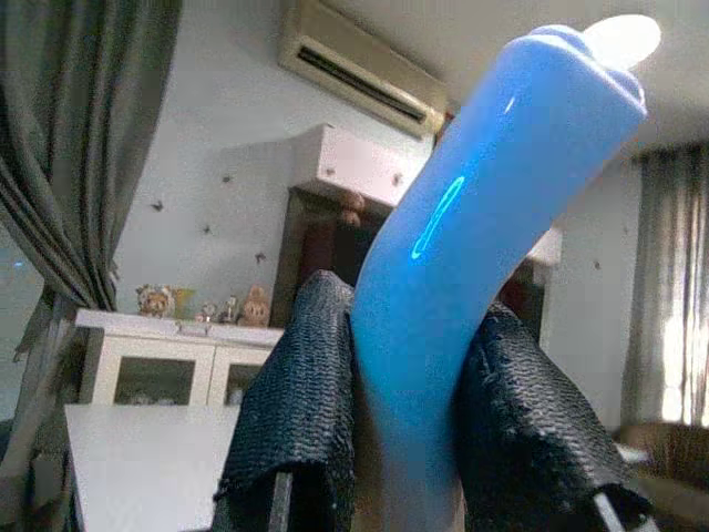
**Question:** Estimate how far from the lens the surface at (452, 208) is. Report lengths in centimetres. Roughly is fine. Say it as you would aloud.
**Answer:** seven centimetres

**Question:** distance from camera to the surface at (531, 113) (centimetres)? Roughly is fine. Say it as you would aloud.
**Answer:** seven centimetres

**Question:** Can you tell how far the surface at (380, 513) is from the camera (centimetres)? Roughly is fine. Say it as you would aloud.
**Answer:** eight centimetres

